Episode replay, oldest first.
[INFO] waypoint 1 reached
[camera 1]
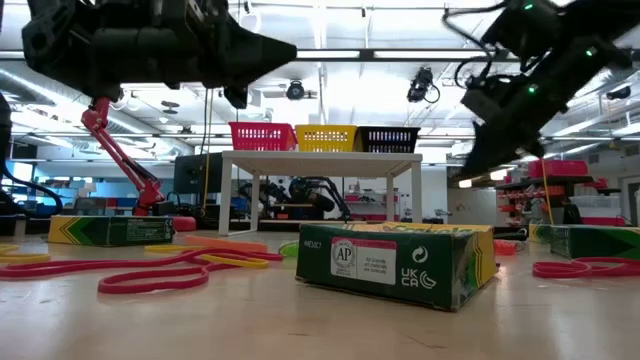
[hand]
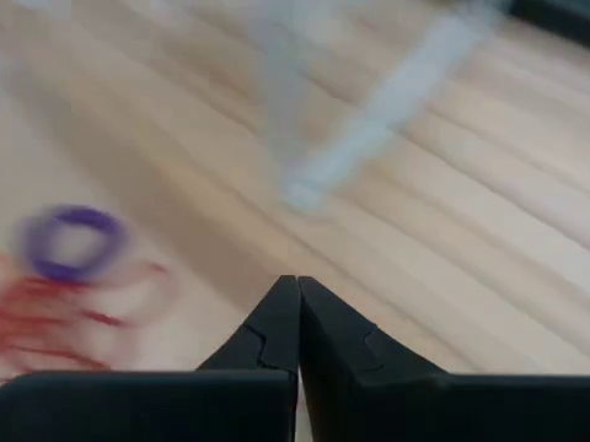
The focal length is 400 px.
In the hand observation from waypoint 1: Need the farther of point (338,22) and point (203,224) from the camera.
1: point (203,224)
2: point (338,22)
2
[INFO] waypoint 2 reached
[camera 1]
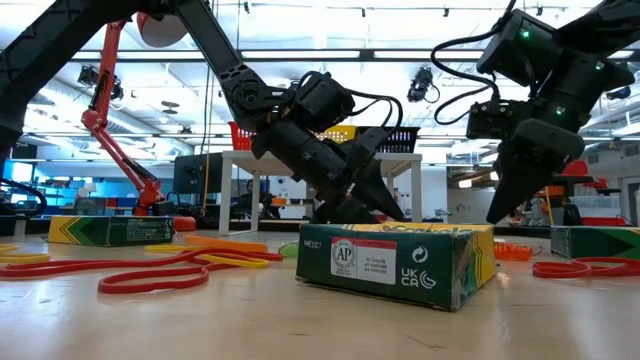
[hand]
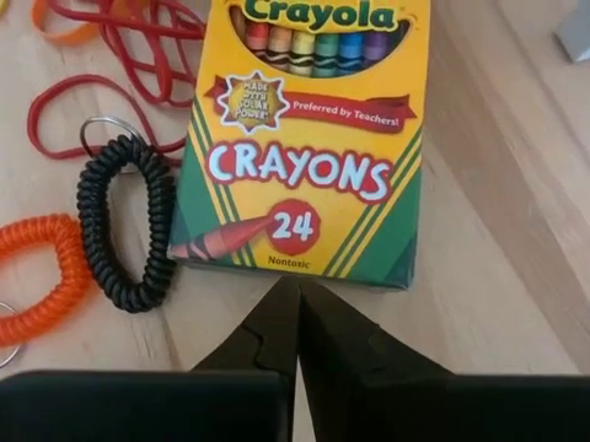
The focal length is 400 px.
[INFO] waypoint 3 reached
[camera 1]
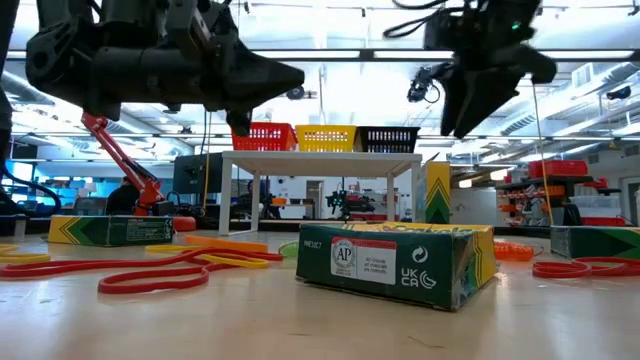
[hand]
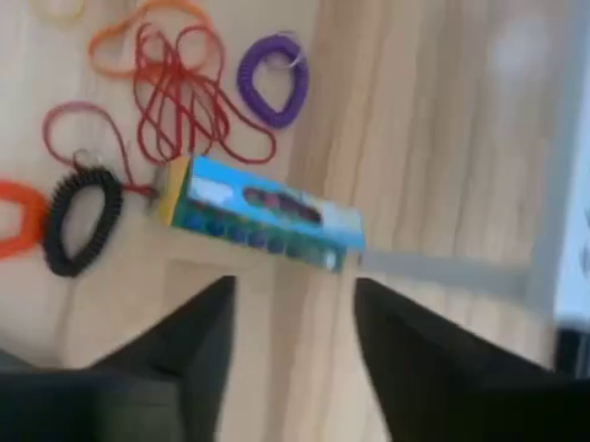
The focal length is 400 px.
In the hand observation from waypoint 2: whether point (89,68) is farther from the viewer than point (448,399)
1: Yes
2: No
1
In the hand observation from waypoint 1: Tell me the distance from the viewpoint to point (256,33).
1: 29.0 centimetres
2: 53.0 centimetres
1
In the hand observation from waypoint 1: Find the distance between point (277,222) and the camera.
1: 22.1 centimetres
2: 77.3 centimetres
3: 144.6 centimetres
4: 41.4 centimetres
1
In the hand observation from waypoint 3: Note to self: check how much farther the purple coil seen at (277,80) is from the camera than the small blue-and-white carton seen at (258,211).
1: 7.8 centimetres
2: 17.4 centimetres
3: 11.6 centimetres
3
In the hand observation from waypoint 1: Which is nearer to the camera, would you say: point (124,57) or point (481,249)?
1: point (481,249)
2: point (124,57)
1
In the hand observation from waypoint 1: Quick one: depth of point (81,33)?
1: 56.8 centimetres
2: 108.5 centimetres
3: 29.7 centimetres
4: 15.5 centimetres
3
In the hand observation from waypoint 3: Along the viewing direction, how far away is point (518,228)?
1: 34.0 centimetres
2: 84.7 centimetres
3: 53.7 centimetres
1
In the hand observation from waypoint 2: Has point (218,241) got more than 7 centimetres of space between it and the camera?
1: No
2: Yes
2
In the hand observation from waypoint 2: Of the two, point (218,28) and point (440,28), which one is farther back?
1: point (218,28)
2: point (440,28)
2
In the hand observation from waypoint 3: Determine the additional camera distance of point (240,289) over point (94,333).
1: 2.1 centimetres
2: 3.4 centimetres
2
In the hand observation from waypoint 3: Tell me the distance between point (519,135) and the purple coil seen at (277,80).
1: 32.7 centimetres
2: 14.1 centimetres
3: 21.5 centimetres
3
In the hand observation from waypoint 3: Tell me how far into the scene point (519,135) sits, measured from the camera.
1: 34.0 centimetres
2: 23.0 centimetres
1
